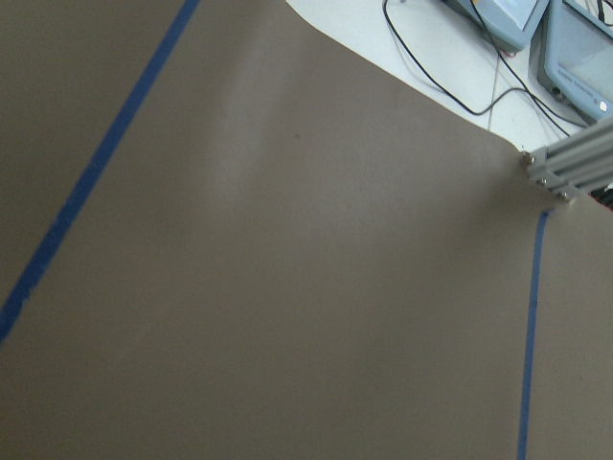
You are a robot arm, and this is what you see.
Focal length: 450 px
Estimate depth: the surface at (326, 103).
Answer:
38.5 cm
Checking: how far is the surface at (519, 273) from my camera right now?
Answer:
42.9 cm
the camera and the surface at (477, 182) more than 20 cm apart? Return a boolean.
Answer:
true
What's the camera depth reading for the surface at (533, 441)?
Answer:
38.2 cm
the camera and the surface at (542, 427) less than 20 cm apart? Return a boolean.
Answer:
false
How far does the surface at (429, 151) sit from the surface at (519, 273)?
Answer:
14.6 cm
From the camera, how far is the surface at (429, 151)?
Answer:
42.3 cm
